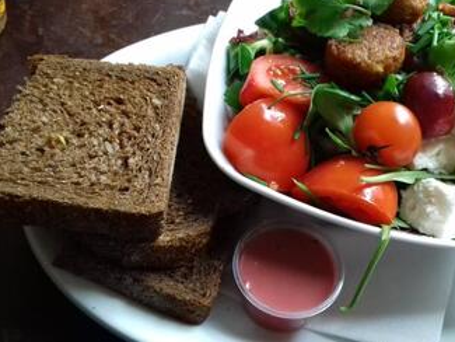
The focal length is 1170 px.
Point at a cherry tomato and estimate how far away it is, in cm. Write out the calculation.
Location: (350, 191)
Endpoints: (303, 175), (396, 208)
Span in the image = √((396 − 303)² + (208 − 175)²) = 99 px
Actual span ≈ 4.7 cm
Distance from the camera = focal length × actual span / span in the image = 1170 × 4.7 / 99 = 55.5 cm
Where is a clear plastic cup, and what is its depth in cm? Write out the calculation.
Location: (291, 267)
Endpoints: (273, 223), (296, 328)
Span in the image = √((296 − 273)² + (328 − 223)²) = 107 px
Actual span ≈ 5.1 cm
Distance from the camera = focal length × actual span / span in the image = 1170 × 5.1 / 107 = 55.8 cm
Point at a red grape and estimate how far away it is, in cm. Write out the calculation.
Location: (431, 103)
Endpoints: (417, 73), (444, 135)
Span in the image = √((444 − 417)² + (135 − 73)²) = 68 px
Actual span ≈ 3.3 cm
Distance from the camera = focal length × actual span / span in the image = 1170 × 3.3 / 68 = 56.8 cm
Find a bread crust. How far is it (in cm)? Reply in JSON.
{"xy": [87, 147], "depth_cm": 57.6}
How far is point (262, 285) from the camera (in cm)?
55.7
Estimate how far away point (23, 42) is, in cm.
69.1
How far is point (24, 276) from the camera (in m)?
0.574
